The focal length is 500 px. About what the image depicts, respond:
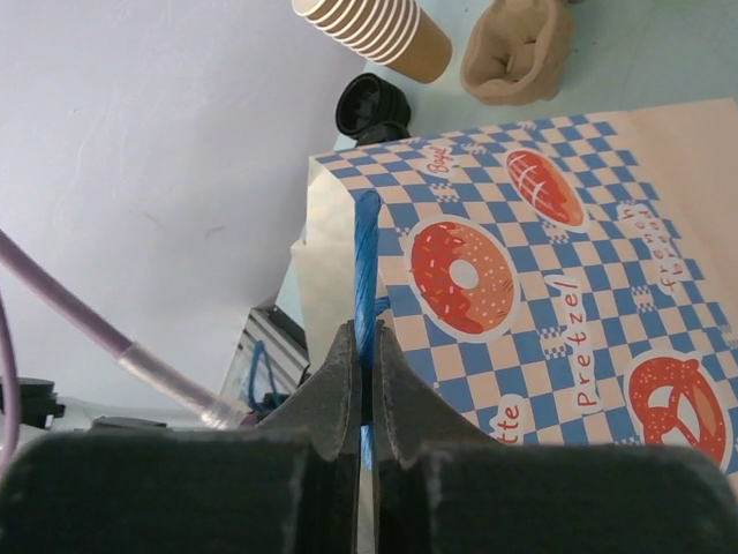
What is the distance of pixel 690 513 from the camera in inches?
1.18

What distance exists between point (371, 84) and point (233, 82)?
21.7cm

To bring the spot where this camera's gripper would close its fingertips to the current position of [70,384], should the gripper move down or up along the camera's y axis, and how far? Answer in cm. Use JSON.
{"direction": "down", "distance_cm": 14.8}

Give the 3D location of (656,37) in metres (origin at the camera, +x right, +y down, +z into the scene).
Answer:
(0.270, -0.225, 0.459)

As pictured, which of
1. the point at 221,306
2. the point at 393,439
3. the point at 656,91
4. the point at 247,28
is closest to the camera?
the point at 393,439

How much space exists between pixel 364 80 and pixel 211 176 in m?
0.28

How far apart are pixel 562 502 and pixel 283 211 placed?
86.0 cm

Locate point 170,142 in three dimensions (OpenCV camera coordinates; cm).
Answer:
(-28.7, -19.4, 71.8)

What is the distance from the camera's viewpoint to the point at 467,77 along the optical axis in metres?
0.53

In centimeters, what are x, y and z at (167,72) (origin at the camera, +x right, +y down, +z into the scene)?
(-27.7, -28.2, 68.2)

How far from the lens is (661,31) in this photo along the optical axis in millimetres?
458

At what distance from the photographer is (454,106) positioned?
633 millimetres

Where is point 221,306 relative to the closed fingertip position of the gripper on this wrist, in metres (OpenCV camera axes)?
(-0.254, 0.034, 0.714)

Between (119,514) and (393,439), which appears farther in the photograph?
(393,439)

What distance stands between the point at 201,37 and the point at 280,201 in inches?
10.81

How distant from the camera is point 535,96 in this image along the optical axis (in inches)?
19.71

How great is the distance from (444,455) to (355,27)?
59.0cm

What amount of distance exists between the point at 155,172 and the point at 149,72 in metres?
0.14

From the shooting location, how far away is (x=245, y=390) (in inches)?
34.15

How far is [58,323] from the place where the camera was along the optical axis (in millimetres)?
716

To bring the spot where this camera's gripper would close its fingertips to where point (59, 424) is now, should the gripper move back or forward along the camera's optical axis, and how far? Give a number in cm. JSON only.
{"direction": "forward", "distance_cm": 31.0}

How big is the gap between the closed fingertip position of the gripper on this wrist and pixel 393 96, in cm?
57.4

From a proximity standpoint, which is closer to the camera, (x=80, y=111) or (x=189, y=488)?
(x=189, y=488)

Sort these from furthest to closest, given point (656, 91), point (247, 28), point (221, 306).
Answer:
1. point (221, 306)
2. point (247, 28)
3. point (656, 91)

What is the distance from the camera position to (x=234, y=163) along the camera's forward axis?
2.571ft

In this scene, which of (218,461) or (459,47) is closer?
(218,461)

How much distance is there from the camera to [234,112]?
756 millimetres
